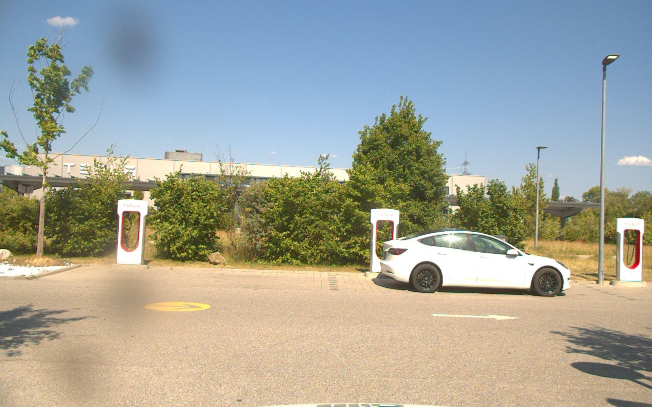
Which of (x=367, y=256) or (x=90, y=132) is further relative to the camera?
(x=367, y=256)

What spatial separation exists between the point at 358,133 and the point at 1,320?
16.2 meters

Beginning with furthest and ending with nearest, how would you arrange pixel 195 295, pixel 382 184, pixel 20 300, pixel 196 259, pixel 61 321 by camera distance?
1. pixel 382 184
2. pixel 196 259
3. pixel 195 295
4. pixel 20 300
5. pixel 61 321

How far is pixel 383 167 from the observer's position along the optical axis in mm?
19873

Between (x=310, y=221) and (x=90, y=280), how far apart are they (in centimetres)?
716

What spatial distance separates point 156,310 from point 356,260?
10811 mm

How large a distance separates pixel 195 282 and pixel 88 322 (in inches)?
225

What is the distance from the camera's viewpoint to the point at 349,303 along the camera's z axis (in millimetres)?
10026

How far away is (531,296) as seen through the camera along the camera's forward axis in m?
12.3

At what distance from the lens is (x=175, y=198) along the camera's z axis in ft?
58.1

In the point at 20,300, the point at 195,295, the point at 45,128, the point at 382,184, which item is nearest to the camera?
the point at 20,300

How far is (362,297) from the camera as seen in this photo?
11098 millimetres

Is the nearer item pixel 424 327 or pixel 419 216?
pixel 424 327

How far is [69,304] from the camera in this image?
8.76 m

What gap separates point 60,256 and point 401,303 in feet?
39.5

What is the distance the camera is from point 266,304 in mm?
9353

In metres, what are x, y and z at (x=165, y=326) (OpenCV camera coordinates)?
(-2.17, 1.57, 7.15)

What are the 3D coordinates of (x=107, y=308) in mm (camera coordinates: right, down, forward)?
(-3452, 1591, 8451)

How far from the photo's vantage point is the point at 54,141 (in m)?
15.3

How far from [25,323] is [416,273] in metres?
8.28

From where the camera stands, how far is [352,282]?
13806mm

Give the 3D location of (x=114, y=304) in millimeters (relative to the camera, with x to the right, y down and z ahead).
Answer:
(-3551, 1621, 8978)

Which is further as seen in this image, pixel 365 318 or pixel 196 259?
pixel 196 259
